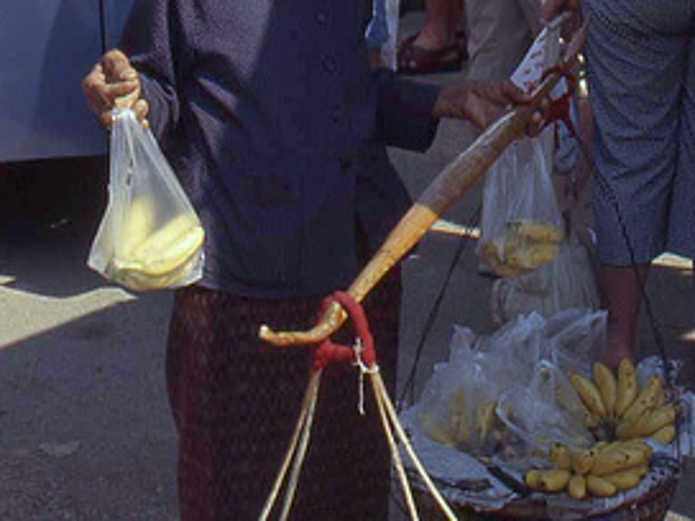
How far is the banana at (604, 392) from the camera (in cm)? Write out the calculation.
Endpoints: (597, 362), (614, 414)
True size ≈ 11.4 cm
Size in pixels = sqrt((614 - 597)^2 + (414 - 362)^2) = 55 px
Focal length ≈ 1800 px
Distance from the camera = focal length * true size / size in pixels = 1800 * 11.4 / 55 = 373.1 cm
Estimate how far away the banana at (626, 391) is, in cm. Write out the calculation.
Endpoints: (625, 360), (623, 415)
True size ≈ 11.3 cm
Size in pixels = sqrt((625 - 623)^2 + (415 - 360)^2) = 55 px
Distance from the camera = focal length * true size / size in pixels = 1800 * 11.3 / 55 = 369.8 cm
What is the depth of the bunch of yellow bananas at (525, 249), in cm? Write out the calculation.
Endpoints: (477, 254), (561, 241)
True size ≈ 17.5 cm
Size in pixels = sqrt((561 - 477)^2 + (254 - 241)^2) = 85 px
Distance from the camera = focal length * true size / size in pixels = 1800 * 17.5 / 85 = 370.6 cm
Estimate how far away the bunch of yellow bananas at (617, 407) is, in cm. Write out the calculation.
Endpoints: (578, 404), (675, 404)
True size ≈ 19.8 cm
Size in pixels = 675 - 578 = 97 px
Distance from the camera = focal length * true size / size in pixels = 1800 * 19.8 / 97 = 367.4 cm
